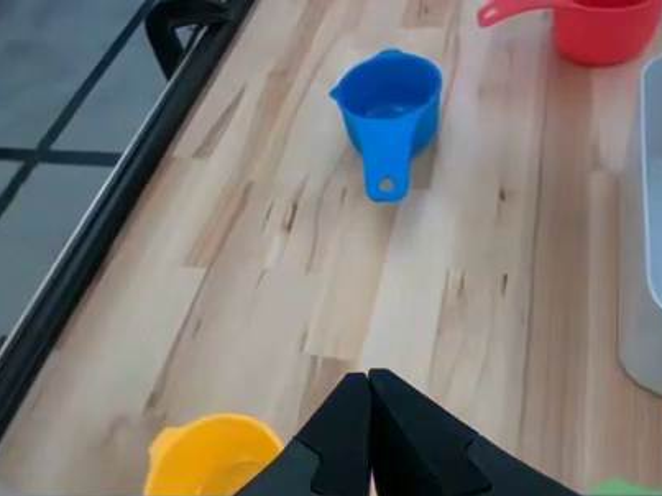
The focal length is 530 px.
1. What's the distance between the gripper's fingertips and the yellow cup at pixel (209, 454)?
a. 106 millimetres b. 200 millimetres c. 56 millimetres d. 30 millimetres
b. 200 millimetres
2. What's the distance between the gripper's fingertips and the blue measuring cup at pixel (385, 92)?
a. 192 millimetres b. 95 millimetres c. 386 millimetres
c. 386 millimetres
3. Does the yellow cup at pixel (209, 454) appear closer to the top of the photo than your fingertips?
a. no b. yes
a. no
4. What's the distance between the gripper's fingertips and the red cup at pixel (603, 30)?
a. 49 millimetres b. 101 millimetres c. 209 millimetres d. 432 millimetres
d. 432 millimetres
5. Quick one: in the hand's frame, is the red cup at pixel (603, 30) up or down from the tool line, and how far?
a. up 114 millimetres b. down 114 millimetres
a. up 114 millimetres
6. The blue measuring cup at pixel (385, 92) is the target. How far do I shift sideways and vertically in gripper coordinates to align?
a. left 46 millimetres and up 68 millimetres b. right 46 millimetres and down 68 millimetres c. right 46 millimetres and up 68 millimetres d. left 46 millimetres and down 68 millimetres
c. right 46 millimetres and up 68 millimetres
